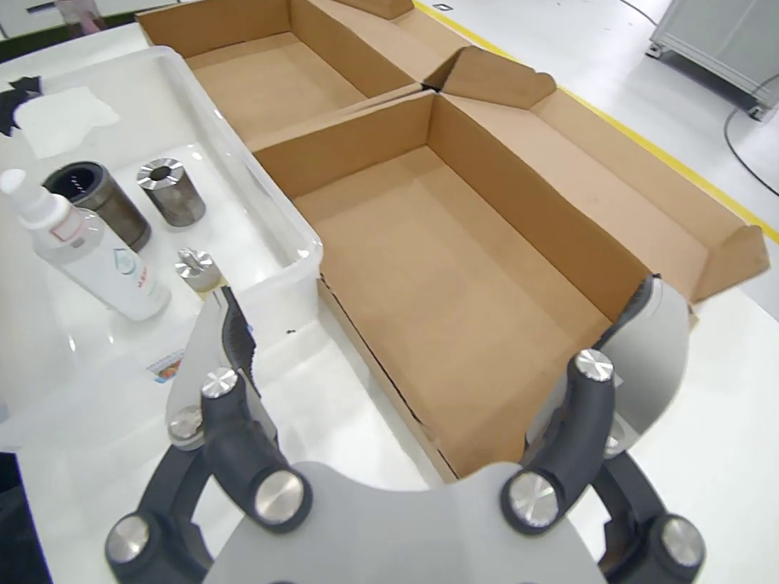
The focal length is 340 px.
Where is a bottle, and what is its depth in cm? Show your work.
Pixel: (94, 244)
Endpoints: (59, 270), (99, 217)
Size in the image = √((99 − 59)² + (270 − 217)²) = 66 px
Physical size ≈ 3.9 cm
Depth = focal length × physical size / size in the image = 340 × 3.9 / 66 = 20.1 cm
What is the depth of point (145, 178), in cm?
28.4
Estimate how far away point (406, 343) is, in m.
0.282
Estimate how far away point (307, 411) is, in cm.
25.0
